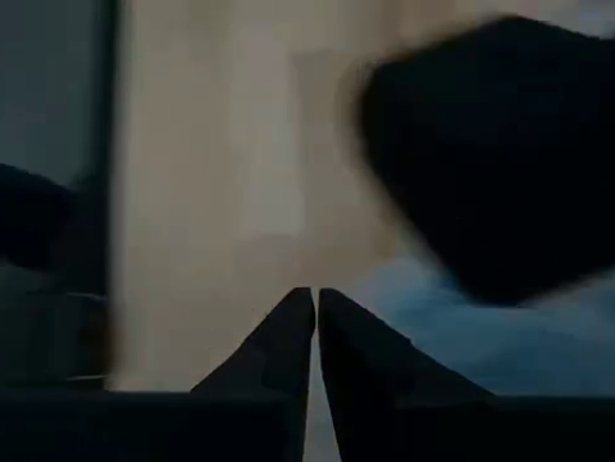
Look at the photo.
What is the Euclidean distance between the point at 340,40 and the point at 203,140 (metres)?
0.128 metres
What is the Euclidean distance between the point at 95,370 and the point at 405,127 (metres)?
0.217 metres
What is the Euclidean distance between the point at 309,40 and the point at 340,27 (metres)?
0.026 metres
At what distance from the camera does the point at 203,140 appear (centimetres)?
27.9 centimetres
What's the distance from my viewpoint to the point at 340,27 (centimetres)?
31.5 centimetres
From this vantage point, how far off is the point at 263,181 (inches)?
10.8 inches
